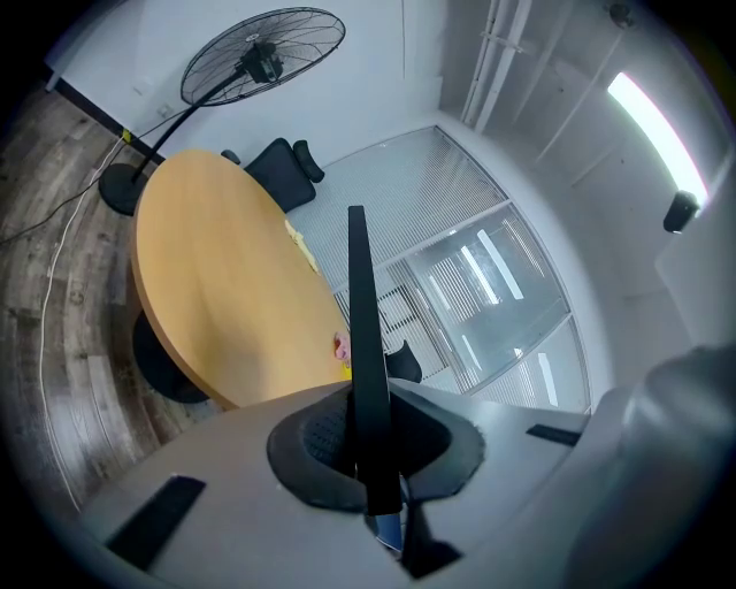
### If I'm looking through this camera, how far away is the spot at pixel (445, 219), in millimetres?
Maybe 1178 millimetres.

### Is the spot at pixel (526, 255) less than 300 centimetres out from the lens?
Yep.

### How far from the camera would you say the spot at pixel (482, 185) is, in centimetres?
I'd estimate 119.5 centimetres.

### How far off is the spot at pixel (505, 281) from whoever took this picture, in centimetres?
The camera is 109.7 centimetres from the spot at pixel (505, 281).

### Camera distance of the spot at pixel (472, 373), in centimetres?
It's about 104.4 centimetres away.

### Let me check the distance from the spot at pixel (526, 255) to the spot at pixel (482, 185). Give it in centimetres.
About 69.6 centimetres.

